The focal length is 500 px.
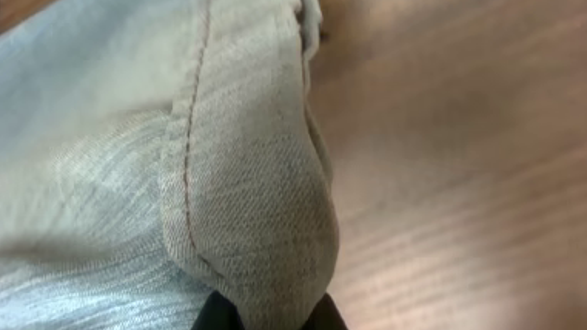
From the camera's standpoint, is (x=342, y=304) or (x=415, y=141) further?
(x=342, y=304)

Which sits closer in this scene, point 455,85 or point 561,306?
point 455,85

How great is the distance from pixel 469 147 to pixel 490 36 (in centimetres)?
5.8

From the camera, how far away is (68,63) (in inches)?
10.69

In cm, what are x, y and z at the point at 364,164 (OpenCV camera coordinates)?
(3.9, -0.1, 28.3)

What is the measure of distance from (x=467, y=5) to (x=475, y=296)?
0.533ft

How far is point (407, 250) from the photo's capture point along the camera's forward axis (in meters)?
0.294

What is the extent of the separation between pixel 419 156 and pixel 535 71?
0.071 metres

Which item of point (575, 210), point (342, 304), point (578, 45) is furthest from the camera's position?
point (342, 304)

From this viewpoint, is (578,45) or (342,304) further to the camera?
(342,304)

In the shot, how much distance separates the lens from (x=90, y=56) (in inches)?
10.56

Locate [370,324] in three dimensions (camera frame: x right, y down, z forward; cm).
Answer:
(4.7, 9.7, 31.3)

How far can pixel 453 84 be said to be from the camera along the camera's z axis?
262 millimetres

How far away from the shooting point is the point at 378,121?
27.4cm

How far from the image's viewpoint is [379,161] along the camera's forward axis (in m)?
0.281

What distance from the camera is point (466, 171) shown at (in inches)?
10.82

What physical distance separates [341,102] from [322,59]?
26 millimetres

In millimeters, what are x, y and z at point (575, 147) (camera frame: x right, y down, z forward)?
(144, -9, 262)

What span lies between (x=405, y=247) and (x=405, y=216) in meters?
0.019

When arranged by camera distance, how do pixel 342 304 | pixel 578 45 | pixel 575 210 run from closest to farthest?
1. pixel 578 45
2. pixel 575 210
3. pixel 342 304

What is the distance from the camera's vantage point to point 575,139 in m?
0.260

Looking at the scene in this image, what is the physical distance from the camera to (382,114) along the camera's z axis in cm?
27.3

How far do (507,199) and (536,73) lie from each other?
0.224 feet
